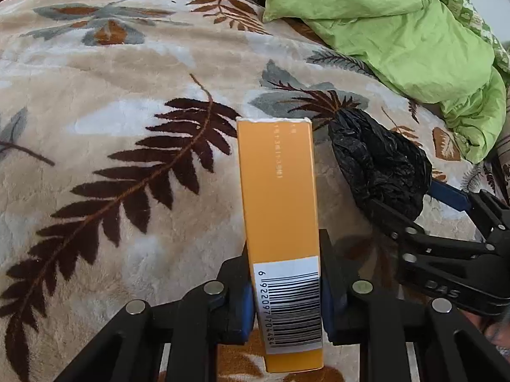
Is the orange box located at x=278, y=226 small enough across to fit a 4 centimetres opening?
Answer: yes
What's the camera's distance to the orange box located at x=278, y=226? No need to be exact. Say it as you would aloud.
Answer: eight centimetres
